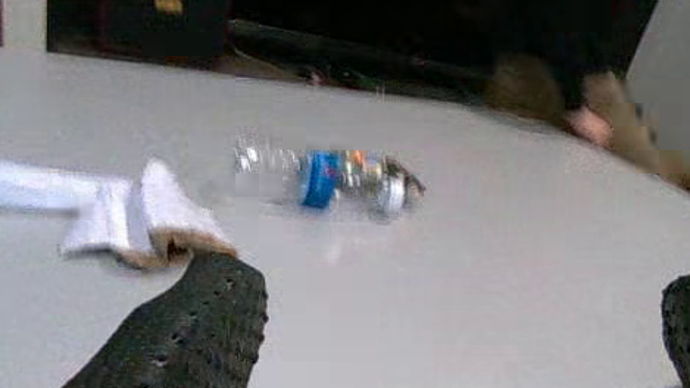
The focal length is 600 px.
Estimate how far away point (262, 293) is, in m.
0.10
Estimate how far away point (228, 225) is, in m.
0.44
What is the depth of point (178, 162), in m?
0.52
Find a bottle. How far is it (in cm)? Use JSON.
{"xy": [274, 174], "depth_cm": 49.5}
